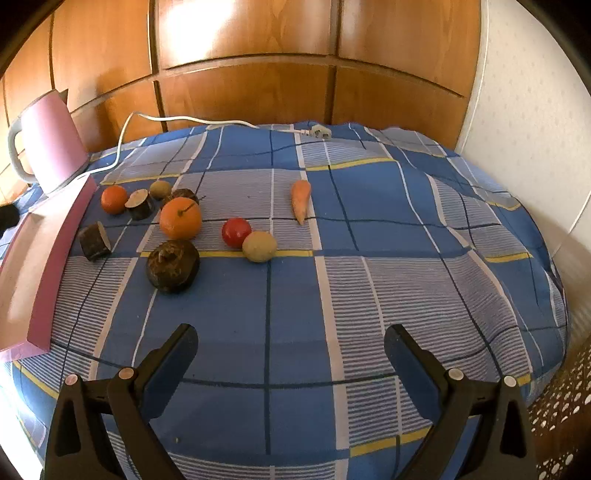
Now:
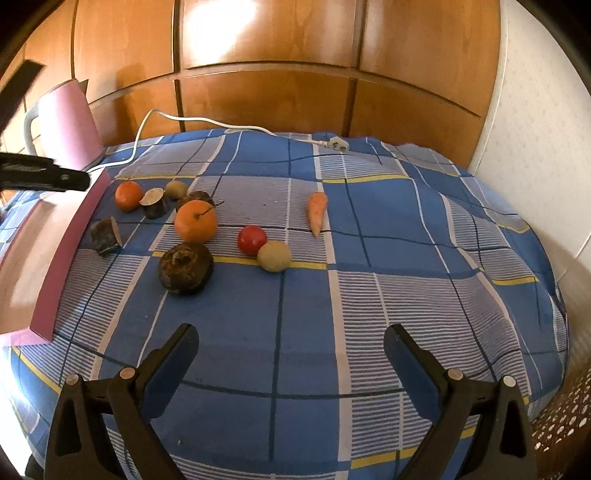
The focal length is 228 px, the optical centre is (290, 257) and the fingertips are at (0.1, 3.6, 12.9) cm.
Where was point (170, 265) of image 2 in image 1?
[157, 263]
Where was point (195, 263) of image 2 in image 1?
[181, 259]
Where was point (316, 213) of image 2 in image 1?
[300, 201]
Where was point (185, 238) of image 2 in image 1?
[170, 236]
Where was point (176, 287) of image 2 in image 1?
[165, 285]
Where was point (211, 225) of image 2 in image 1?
[195, 221]
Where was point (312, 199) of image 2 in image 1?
[295, 187]
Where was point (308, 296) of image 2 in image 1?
[296, 284]
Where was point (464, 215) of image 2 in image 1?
[452, 195]
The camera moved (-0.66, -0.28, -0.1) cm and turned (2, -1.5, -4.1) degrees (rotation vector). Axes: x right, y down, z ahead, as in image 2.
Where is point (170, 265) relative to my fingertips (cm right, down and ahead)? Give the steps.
In image 1: (157, 263)
Lens distortion: too large to triangulate
Depth by eye ~ 15.4 cm
Right of the camera ~ -9.0 cm
Down from the camera ~ 0.6 cm
From the fingertips = (right, down, depth) - fingertips = (-9.0, 0.6, 15.4) - (0.1, 3.6, 12.9) = (-9.1, -3.0, 2.5) cm
Would closing now pinch that exact spot? no
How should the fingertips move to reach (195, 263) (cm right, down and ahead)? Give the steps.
In image 1: (181, 259)
Lens distortion: small
Corrected for the turn = (181, 259) rotated by (-2, 1.5, 4.1) degrees = (188, 259)
Shift in x = 188 - 195 = -7 px, too small to triangulate
Depth by eye ~ 15.7 cm
Right of the camera ~ -7.0 cm
Down from the camera ~ 0.4 cm
From the fingertips = (right, down, depth) - fingertips = (-7.0, 0.4, 15.7) - (0.1, 3.6, 12.9) = (-7.1, -3.2, 2.8) cm
Would closing now pinch that exact spot? no
